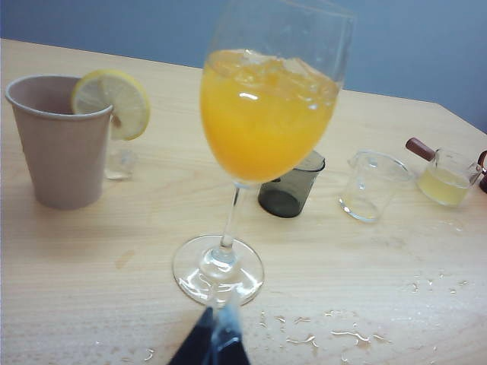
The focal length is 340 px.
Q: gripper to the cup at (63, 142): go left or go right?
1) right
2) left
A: 2
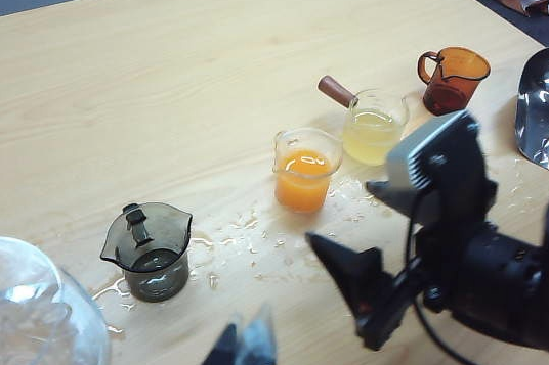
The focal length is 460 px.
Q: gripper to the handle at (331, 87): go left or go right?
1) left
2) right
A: 2
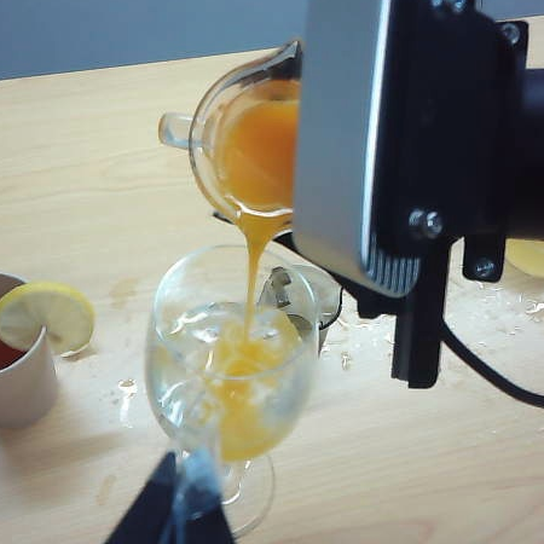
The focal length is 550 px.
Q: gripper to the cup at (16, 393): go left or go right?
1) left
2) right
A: 1
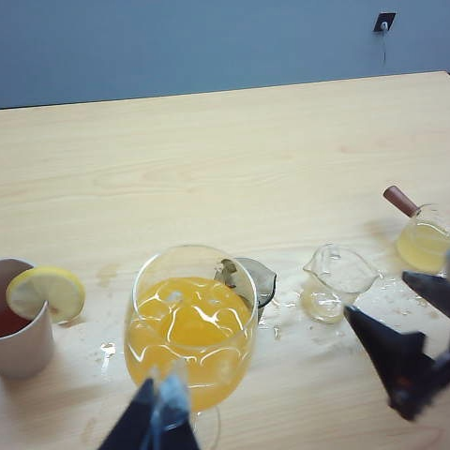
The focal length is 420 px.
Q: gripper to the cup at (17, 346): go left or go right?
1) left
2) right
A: 1
